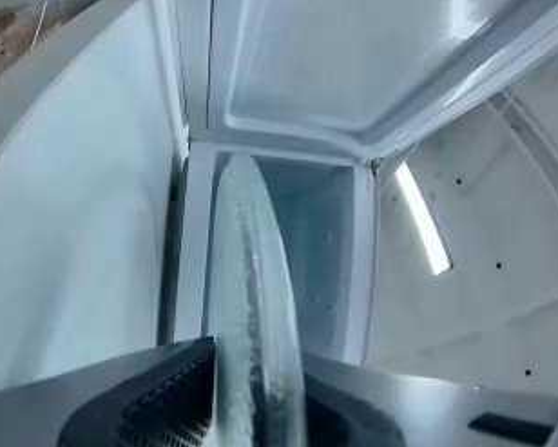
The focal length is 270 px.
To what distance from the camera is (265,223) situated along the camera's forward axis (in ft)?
0.32

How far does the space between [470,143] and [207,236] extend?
3380mm

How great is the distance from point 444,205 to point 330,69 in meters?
3.47

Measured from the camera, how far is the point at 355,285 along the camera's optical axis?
331mm

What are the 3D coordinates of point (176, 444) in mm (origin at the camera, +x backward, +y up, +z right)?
(-79, -80, -32)

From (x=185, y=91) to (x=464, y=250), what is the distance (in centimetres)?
339.9

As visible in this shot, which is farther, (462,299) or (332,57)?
(462,299)

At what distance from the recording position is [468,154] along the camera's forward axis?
2.76m

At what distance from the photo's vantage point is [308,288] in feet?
1.66

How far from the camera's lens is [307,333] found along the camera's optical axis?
0.46 metres

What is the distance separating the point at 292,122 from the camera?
263 mm

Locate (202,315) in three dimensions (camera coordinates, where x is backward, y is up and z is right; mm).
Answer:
(-277, -100, -79)

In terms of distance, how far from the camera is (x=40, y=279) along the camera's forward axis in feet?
0.23

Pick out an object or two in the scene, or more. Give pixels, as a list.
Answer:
- turntable plate (249, 319)

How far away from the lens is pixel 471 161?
8.912 feet

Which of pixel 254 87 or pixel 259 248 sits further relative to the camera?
pixel 254 87

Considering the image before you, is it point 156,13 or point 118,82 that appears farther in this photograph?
point 156,13

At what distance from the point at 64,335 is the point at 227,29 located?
0.583 ft
